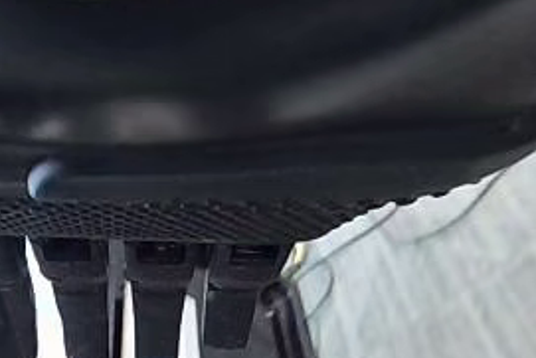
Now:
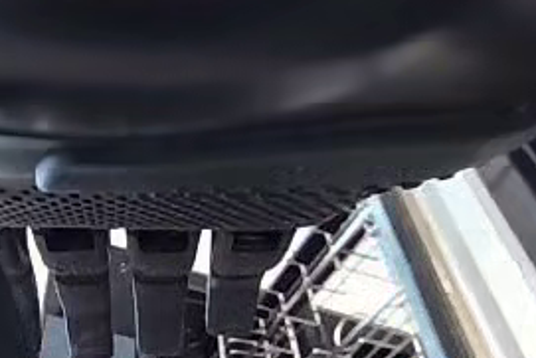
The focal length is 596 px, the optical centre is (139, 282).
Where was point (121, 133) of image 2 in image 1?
on the gripper
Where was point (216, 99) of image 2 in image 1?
on the gripper
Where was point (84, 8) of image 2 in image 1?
on the gripper
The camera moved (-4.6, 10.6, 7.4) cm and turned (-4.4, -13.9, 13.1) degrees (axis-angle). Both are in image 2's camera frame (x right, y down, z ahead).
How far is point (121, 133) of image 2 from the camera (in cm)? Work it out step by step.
In image 1: it moves with the camera, so can't triangulate
Depth ≈ 5.8 cm
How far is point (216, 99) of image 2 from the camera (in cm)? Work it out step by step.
In image 1: it moves with the camera, so can't triangulate
Depth ≈ 5.5 cm
